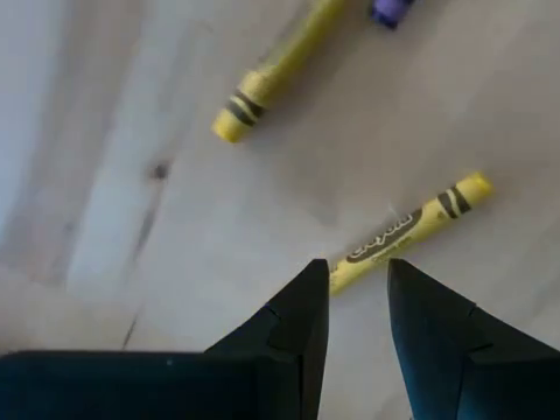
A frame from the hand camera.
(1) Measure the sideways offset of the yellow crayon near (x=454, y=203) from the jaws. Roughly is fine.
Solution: 1 inch to the right.
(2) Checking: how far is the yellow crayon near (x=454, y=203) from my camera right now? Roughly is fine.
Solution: 4 inches.
